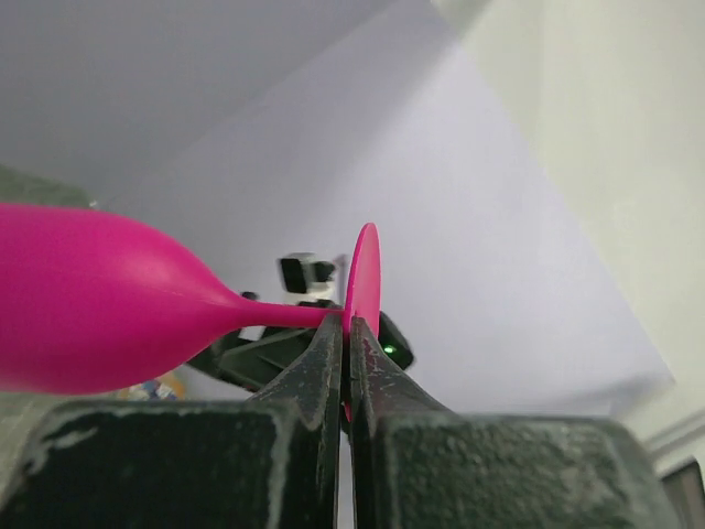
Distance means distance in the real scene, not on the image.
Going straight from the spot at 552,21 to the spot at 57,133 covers 1032 mm.
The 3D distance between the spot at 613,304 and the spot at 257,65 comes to 876 mm.
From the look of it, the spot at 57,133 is 777 mm from the camera.
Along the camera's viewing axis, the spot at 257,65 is 878 mm out.
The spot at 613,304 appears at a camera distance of 873 mm.
